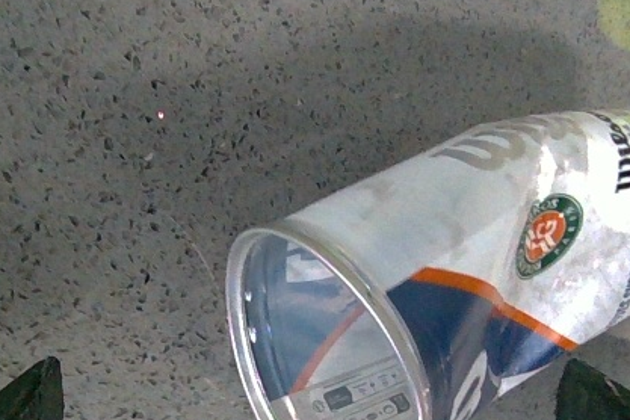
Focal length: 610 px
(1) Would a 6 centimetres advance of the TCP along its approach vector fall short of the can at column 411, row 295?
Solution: no
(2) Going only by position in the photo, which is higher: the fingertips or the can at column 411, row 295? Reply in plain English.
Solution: In the photo, the can at column 411, row 295 appears higher than the fingertips.
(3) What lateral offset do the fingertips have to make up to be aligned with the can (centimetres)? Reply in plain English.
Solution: I need to move sideways to line up with the can, and the move is 2.6 centimetres right.
